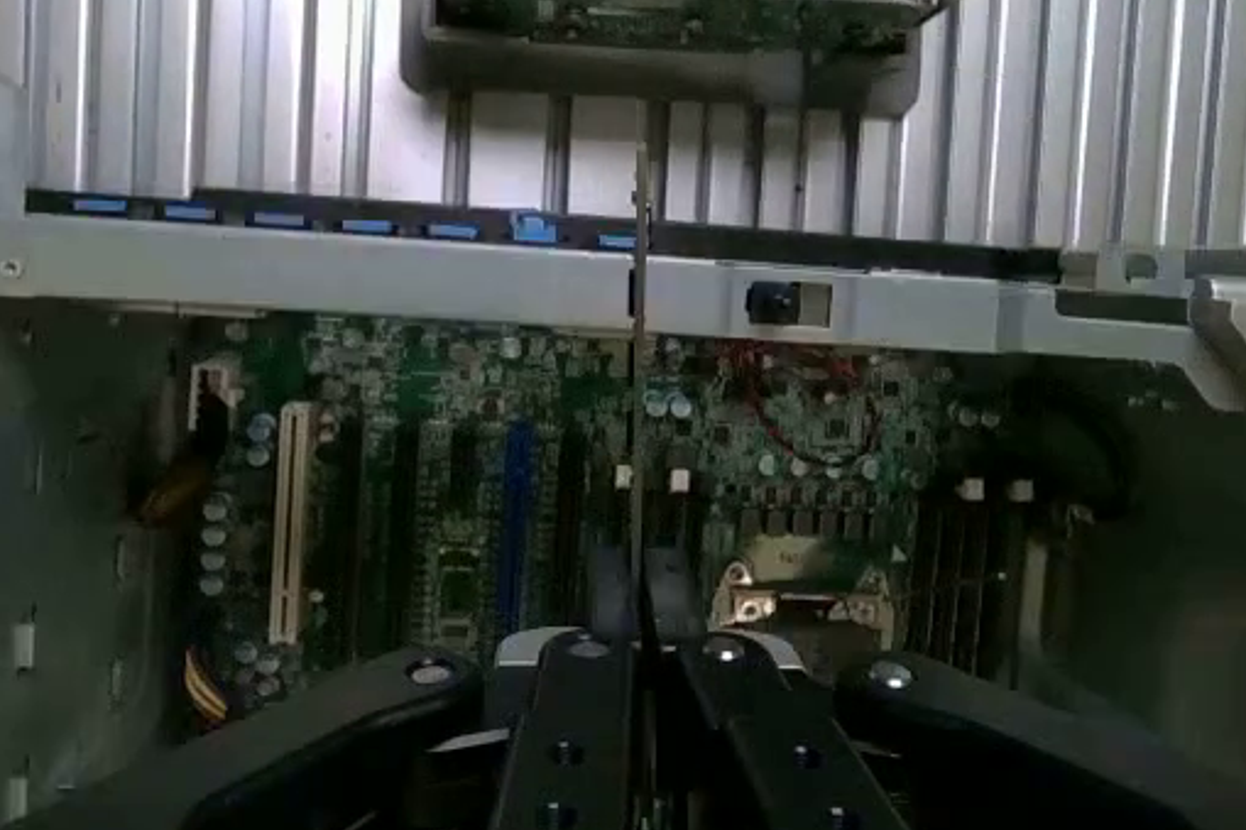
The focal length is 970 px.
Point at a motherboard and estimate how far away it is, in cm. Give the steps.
Pixel: (419, 481)
Edges: (195, 519), (920, 512)
Apparent span = sqrt((920 - 195)**2 + (519 - 512)**2) = 725 px
Actual span ~ 28.2 cm
Distance = focal length * actual span / apparent span = 970 * 28.2 / 725 = 37.7 cm
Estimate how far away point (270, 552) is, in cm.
36.2
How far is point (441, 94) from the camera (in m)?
0.376
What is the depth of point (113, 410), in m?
0.288
